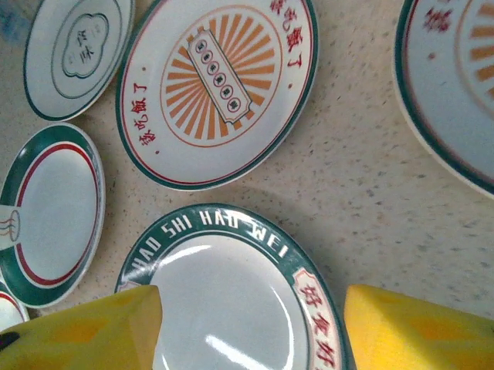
For someone facing the lens head-on, which arm, right or left, could reach the lettered plate at pixel (78,38) without crossing their body? right
Which side of the image centre has room free of the green-rimmed plate at pixel (54,186), right or left? right
Pushing the green-rimmed plate at pixel (54,186) rightward: does that bring it nearer the image centre? yes
